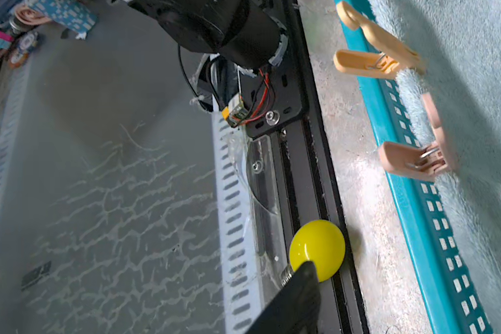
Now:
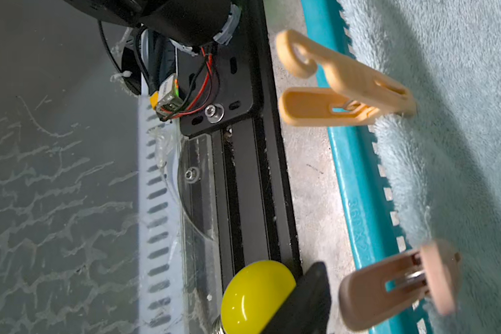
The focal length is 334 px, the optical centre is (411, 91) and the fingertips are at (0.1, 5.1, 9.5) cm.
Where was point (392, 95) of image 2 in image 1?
[408, 54]
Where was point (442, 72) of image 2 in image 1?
[442, 51]
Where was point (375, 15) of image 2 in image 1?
[394, 6]
